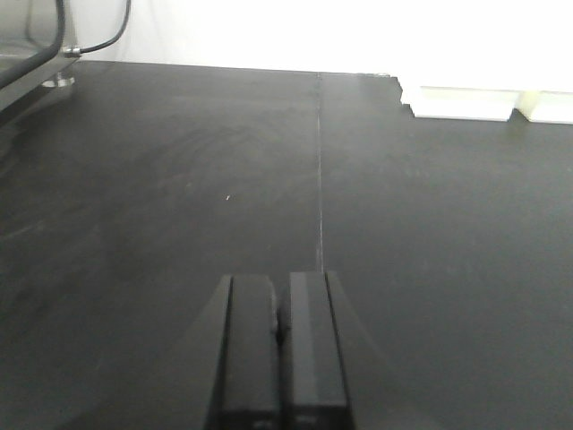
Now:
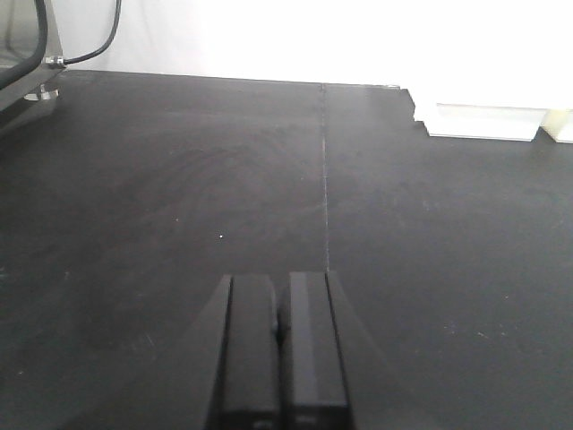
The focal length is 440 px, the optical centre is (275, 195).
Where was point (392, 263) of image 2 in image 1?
[376, 218]
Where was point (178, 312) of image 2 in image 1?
[193, 254]
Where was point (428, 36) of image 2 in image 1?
[415, 27]
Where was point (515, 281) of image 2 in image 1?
[482, 232]
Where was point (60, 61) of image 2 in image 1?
[76, 50]
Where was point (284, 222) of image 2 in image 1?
[282, 187]
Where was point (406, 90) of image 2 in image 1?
[395, 78]
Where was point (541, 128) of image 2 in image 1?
[515, 109]
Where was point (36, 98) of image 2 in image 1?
[53, 84]
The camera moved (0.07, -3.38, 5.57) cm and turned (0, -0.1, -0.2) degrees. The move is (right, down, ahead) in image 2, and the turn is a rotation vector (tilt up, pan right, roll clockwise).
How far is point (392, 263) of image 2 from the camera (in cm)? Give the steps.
In image 1: (376, 218)
Lens distortion: small
With the camera's turn undone = (376, 218) rotated by (0, 0.1, 0.2) degrees = (377, 218)
Parallax in y = 218 - 263 = -45 px
Pixels from centre = 218 - 195 = 23 px
Depth = (focal length × move down - pixels from centre × move ahead) / parallax = (440 × (-3.38) - 23 × 5.57) / (-45) = (-1487.2 - 128.11) / (-45) = -1615.31 / (-45) = 35.9 cm
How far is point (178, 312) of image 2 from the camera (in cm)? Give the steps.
In image 1: (193, 254)
Lens distortion: small
With the camera's turn undone = (193, 254) rotated by (0, 0.1, 0.2) degrees = (194, 254)
Parallax in y = 254 - 312 = -58 px
Pixels from centre = 254 - 195 = 59 px
Depth = (focal length × move down - pixels from centre × move ahead) / parallax = (440 × (-3.38) - 59 × 5.57) / (-58) = (-1487.2 - 328.63) / (-58) = -1815.83 / (-58) = 31.3 cm
